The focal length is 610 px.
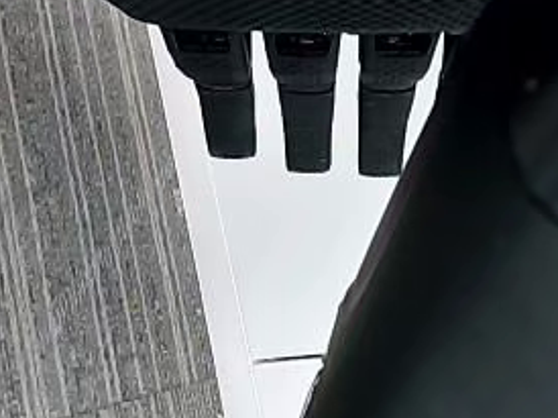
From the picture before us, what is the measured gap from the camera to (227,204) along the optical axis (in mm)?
531

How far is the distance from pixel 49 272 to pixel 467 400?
1.821 ft

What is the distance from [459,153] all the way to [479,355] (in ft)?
0.060

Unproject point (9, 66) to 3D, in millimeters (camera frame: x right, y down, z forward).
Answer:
(-246, -132, 588)

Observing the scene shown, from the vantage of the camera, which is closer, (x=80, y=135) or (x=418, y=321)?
(x=418, y=321)

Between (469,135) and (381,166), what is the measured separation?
0.112 meters

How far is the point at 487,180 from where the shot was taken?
47 mm

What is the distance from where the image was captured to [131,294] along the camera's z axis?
0.587 m

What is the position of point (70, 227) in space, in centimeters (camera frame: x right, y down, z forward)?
(-18.9, 1.6, 57.9)

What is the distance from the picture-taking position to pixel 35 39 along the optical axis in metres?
0.603

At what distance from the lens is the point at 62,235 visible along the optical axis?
574 millimetres

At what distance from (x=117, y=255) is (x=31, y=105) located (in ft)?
0.523

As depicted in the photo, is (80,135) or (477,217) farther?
(80,135)

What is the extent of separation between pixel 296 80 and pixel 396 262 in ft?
0.290

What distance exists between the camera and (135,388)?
57.1 cm

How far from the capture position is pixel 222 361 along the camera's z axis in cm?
57.9

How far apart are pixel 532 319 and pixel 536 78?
0.79 inches

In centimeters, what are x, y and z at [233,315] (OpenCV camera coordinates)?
(-3.9, 9.4, 54.4)

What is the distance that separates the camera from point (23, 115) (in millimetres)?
584

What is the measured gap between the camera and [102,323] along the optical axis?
0.572m
